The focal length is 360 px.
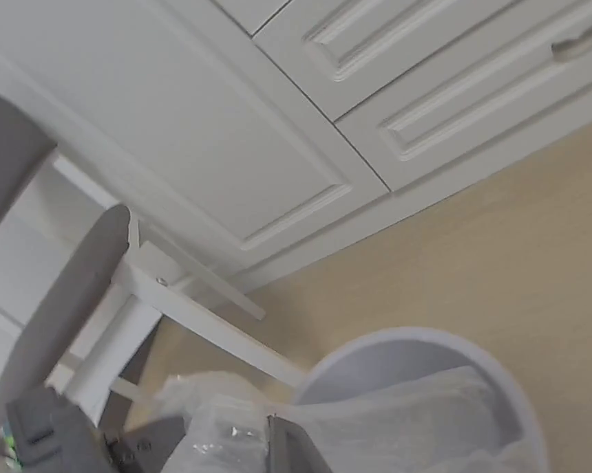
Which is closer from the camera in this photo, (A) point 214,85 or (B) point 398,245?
(A) point 214,85

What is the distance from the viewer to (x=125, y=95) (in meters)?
0.549

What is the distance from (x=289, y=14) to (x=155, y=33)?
0.667 ft

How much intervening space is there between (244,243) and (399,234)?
1.100ft

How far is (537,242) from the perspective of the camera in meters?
0.477

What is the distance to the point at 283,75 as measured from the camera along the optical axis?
0.512 metres

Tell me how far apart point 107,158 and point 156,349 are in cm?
75.1

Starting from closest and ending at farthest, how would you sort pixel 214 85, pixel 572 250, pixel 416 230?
1. pixel 572 250
2. pixel 214 85
3. pixel 416 230

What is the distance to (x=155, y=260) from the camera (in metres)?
0.887

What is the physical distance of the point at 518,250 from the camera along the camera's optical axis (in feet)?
1.619

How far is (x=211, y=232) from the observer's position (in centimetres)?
77.8

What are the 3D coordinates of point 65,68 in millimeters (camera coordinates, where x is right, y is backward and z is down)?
(-392, -509, -296)

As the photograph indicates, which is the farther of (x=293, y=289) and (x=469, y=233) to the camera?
(x=293, y=289)

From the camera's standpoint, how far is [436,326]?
52.0cm

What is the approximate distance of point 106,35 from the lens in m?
0.470

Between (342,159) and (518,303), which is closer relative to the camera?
(518,303)

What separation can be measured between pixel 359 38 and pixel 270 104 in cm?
17.1

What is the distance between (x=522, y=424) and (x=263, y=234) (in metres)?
0.640

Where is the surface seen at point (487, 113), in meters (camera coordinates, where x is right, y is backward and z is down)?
(0.303, -0.516, -0.191)

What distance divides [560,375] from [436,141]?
15.26 inches

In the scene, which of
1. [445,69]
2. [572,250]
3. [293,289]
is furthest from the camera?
[293,289]

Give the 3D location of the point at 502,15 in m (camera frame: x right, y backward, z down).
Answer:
(0.286, -0.409, -0.297)

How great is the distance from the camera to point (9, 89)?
0.533 m
